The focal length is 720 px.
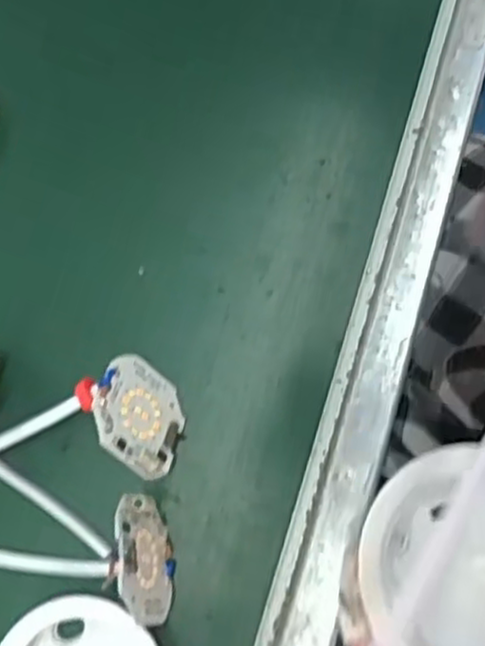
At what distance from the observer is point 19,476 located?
34.7 centimetres

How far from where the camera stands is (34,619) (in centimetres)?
32.2

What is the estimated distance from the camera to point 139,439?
32.4 cm

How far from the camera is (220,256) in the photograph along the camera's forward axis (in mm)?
364

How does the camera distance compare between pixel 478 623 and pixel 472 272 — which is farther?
pixel 472 272

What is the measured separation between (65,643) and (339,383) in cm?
16.4

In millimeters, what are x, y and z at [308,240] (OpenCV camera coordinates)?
(33, -42, 358)

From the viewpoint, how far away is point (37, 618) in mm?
321

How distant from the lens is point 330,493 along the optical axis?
13.16 inches

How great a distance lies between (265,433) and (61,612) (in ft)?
0.376

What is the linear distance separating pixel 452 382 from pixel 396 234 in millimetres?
143

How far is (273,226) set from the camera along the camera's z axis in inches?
14.31

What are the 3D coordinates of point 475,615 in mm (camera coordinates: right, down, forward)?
(72, 89, 242)

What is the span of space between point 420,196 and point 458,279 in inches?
6.32

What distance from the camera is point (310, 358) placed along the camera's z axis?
358mm

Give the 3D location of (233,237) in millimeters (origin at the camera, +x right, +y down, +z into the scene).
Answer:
(-5, -45, 367)

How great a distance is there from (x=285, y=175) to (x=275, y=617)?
0.204 metres

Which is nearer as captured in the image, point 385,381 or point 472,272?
point 385,381

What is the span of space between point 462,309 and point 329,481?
21.3 centimetres

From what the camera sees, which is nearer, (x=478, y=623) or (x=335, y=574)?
(x=478, y=623)

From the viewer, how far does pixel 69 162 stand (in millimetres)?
385

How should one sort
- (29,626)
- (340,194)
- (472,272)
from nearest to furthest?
(29,626), (340,194), (472,272)

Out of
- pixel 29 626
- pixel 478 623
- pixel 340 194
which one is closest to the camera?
pixel 478 623
